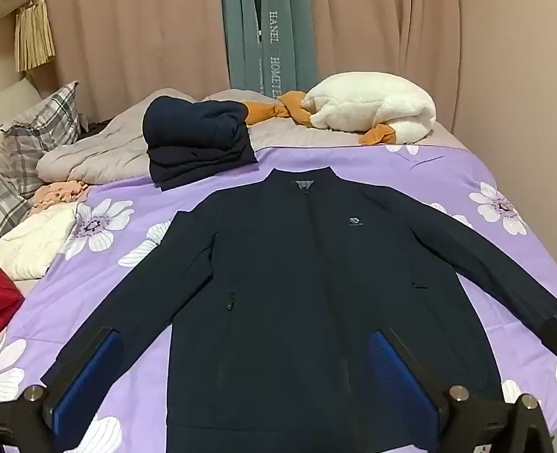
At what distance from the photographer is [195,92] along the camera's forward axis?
4.633 feet

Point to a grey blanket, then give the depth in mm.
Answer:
(92, 160), 851 mm

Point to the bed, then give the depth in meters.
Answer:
(430,184), 0.786 meters

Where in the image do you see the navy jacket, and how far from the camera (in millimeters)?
[287,297], 474 millimeters

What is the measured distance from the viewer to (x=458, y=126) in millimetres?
1469

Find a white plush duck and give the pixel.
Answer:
(372,108)

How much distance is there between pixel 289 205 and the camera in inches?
26.97

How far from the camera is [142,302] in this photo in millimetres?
447

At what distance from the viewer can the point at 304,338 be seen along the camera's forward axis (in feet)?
1.333

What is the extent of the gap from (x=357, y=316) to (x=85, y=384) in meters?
0.423

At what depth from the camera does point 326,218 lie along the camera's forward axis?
0.647 metres

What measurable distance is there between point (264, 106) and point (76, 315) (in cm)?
100.1

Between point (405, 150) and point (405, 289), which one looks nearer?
point (405, 289)

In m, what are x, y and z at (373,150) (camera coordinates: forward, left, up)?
(0.862, -0.298, 0.238)

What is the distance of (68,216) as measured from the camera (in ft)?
2.064

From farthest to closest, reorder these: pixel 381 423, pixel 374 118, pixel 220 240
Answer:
pixel 374 118 > pixel 220 240 > pixel 381 423

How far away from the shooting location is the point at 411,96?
847mm

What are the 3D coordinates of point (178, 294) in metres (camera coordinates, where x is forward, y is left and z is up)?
(0.458, 0.167, -0.112)

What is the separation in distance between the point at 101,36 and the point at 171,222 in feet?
4.394

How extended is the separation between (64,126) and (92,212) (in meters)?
0.695

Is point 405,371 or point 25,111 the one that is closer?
point 405,371
